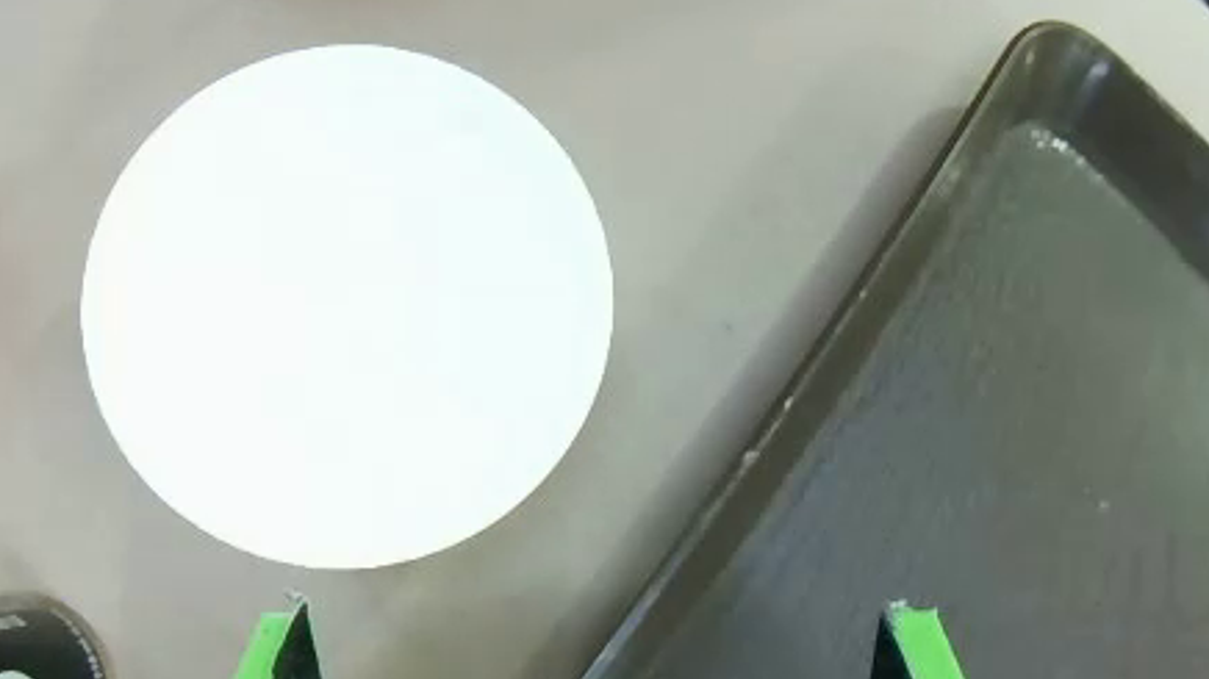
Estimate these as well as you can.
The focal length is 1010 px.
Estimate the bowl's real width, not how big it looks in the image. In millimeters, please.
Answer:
113
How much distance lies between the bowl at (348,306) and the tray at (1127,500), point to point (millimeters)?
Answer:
226
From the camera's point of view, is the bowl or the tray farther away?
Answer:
tray
